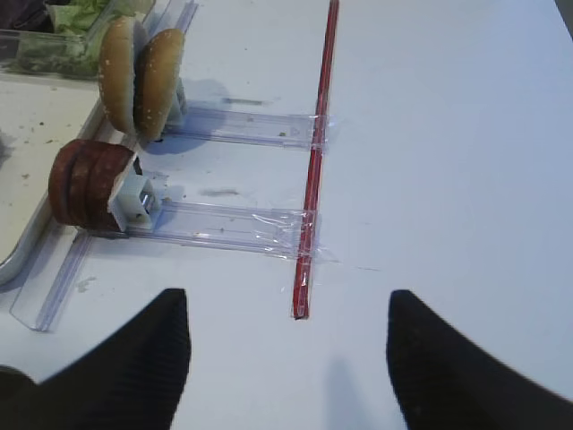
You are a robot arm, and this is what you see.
Is the spot at pixel (254,21) less than 20 cm out from the lens?
Options: No | Yes
Answer: No
I'd like to know which is nearer the camera: the patties at (84,184) or the spot at pixel (218,140).
Options: the spot at pixel (218,140) | the patties at (84,184)
Answer: the patties at (84,184)
Work out which of the spot at pixel (78,242) and the spot at pixel (217,156) is closer to the camera.
Options: the spot at pixel (217,156) | the spot at pixel (78,242)
Answer: the spot at pixel (78,242)
Tell me how far into the scene the spot at pixel (168,415) sits, measured from the camera.
Options: 10.3 cm | 4.7 cm
Answer: 10.3 cm
how far is the spot at pixel (217,156) from the spot at pixel (218,140) in real life
Options: 4.0 cm | 1.9 cm
Answer: 1.9 cm
Give the depth of the spot at pixel (476,399) relative to the camera.
Options: 10.2 cm | 6.9 cm
Answer: 6.9 cm
Can you tell how far the spot at pixel (442,250) is from the camera?
Options: 32.6 cm | 61.0 cm
Answer: 32.6 cm
